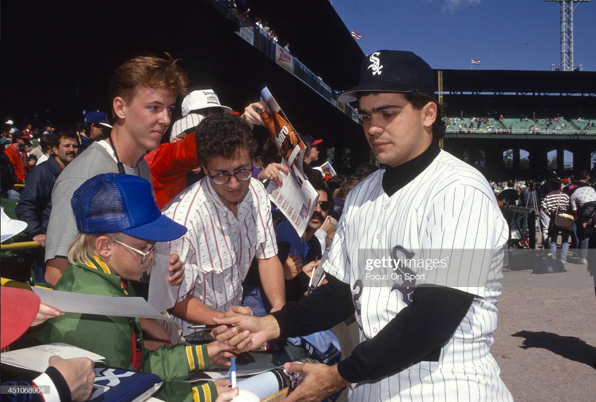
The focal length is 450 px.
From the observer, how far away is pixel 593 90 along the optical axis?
46688 mm

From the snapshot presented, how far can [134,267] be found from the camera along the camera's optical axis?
1.76 meters

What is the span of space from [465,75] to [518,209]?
122 feet

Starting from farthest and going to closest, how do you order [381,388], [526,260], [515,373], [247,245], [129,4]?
1. [526,260]
2. [129,4]
3. [515,373]
4. [247,245]
5. [381,388]

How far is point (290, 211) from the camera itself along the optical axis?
251cm

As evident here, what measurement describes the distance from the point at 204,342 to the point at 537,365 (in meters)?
4.08

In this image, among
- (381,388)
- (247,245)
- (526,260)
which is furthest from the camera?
(526,260)

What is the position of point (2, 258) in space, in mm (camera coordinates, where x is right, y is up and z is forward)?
(-2374, -462, 3607)

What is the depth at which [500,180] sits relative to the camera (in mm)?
47688

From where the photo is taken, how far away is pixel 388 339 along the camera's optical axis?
1474 millimetres

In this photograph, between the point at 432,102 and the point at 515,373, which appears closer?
the point at 432,102

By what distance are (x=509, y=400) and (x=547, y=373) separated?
3.64 meters

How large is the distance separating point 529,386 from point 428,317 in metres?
3.55

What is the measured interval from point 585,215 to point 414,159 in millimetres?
6501

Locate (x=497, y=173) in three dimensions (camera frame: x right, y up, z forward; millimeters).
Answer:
(22713, 3161, 51156)

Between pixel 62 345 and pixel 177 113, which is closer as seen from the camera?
pixel 62 345

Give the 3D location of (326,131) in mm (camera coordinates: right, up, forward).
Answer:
(1785, 4346, 28312)

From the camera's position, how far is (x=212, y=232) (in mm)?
2301

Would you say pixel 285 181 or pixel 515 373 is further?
pixel 515 373

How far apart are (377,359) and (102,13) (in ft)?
28.6

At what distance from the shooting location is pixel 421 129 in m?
1.70

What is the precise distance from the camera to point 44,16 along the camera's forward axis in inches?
318

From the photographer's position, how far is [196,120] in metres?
3.47
